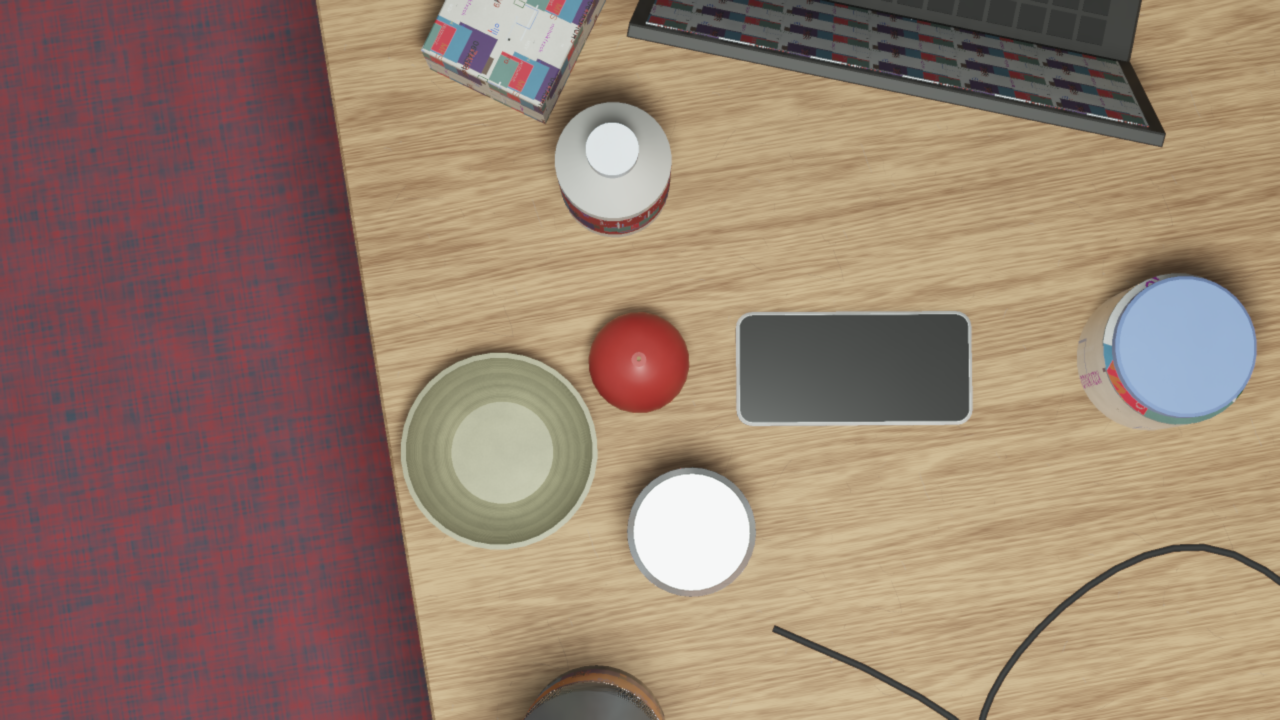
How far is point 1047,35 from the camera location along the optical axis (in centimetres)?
150.0

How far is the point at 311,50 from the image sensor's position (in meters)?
2.153

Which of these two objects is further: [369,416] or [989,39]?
[369,416]

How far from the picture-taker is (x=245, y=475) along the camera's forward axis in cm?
212.8

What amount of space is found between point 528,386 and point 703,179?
6.69 inches

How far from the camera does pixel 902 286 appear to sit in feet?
4.926

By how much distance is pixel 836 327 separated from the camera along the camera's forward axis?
149.2cm

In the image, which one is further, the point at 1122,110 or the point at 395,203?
the point at 395,203

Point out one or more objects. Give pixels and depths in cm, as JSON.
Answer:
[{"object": "can", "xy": [691, 532], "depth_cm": 138.2}, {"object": "bowl", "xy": [499, 451], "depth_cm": 149.1}]

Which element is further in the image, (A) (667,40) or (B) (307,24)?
(B) (307,24)

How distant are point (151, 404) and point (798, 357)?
833 mm

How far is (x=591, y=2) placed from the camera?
1.450 meters

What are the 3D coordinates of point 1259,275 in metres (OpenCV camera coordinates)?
(0.386, -0.053, 1.502)

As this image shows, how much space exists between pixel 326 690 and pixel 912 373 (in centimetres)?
81.6

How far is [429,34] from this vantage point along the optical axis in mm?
1449

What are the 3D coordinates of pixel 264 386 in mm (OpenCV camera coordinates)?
(-332, 23, 2133)

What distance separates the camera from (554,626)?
1.488 metres

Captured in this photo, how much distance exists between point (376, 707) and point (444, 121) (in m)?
0.764
